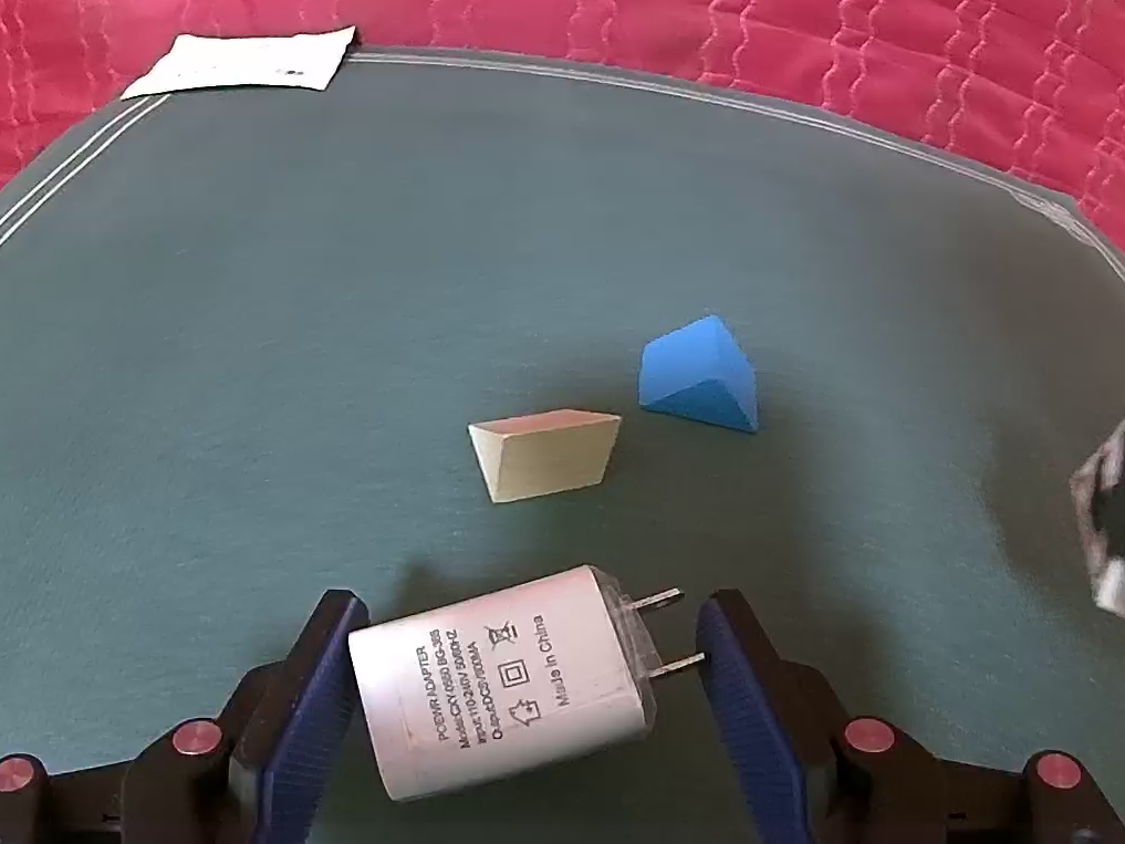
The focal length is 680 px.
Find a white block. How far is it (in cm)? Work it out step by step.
Location: (549, 451)
Endpoints: (479, 464), (614, 441)
Size in pixels = √((614 - 479)² + (464 - 441)²) = 137 px
Physical size ≈ 3.5 cm
Distance from the camera = focal length · physical size / size in pixels = 680 · 3.5 / 137 = 17.4 cm
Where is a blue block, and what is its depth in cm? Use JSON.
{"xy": [697, 372], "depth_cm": 19.8}
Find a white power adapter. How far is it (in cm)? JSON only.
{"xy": [524, 677], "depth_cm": 10.1}
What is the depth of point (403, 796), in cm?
9.5
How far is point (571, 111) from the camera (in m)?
0.371
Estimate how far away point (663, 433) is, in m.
0.200
